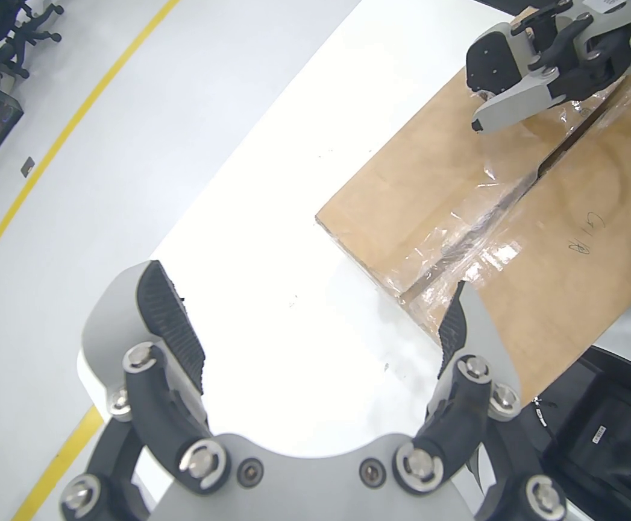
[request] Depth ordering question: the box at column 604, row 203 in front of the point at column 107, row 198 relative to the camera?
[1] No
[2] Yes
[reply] 2
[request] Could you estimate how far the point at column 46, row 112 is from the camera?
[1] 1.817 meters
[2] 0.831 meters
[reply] 1
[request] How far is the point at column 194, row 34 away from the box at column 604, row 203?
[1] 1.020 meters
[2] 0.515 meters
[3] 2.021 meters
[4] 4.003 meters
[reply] 3
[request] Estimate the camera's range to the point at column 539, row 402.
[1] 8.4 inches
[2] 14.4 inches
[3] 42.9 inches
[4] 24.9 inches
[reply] 4
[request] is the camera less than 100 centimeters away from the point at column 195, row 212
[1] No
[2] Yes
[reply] 2
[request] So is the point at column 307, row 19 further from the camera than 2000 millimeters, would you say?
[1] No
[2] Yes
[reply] 1
